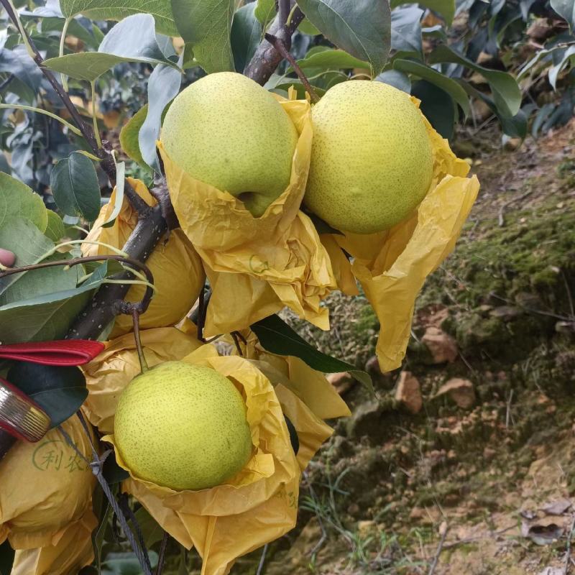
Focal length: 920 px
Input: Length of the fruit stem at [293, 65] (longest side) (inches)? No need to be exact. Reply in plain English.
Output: Physically, the fruit stem at [293, 65] is about 2 inches in length.
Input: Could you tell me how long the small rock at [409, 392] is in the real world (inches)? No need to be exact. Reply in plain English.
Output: The real-world length of the small rock at [409, 392] comes to approximately 2 inches.
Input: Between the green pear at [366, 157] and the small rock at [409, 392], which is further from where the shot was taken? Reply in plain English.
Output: Of the two, the small rock at [409, 392] and the green pear at [366, 157], the farther is the small rock.
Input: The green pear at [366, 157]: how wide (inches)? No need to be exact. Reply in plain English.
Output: The green pear at [366, 157] is approximately 4 inches in width.
